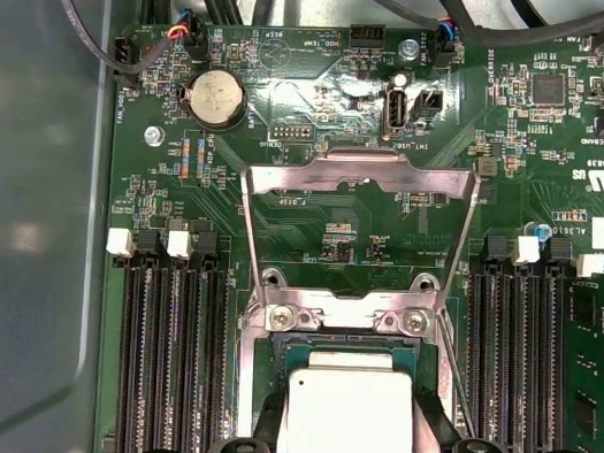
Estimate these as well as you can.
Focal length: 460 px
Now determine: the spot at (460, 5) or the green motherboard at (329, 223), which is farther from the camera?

the green motherboard at (329, 223)

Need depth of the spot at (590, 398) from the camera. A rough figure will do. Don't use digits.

fourteen centimetres

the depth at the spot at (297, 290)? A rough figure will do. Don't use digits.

sixteen centimetres

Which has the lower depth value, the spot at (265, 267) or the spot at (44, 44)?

the spot at (44, 44)

